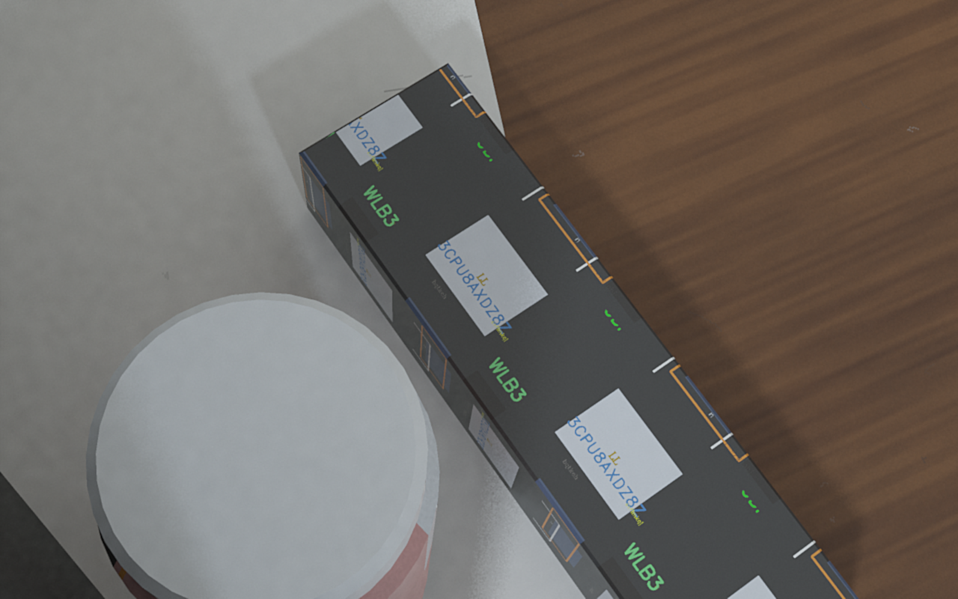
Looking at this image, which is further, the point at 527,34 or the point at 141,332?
the point at 527,34

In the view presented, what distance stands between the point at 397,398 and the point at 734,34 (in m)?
0.212

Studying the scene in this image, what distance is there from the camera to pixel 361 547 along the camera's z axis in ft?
0.748

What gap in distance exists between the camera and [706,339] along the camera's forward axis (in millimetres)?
377

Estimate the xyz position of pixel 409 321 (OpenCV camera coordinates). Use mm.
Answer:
(-17, 5, 346)

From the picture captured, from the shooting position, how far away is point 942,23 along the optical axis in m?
0.412

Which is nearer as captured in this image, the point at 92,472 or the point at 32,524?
the point at 92,472

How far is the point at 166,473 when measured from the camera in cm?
23.0

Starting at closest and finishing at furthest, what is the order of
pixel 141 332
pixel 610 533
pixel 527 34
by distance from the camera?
pixel 610 533 < pixel 141 332 < pixel 527 34

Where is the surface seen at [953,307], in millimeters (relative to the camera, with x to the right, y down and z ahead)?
(127, 2, 384)

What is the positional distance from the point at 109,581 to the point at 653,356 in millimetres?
142

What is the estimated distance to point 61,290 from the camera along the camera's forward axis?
1.213 ft

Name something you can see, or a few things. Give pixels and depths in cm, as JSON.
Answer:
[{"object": "jar", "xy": [263, 458], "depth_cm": 23.2}]

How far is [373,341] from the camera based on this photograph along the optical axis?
240mm

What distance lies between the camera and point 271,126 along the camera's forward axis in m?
0.388

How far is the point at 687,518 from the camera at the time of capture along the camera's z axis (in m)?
0.322

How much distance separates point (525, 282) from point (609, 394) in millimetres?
33

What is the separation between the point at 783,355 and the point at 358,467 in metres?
0.176
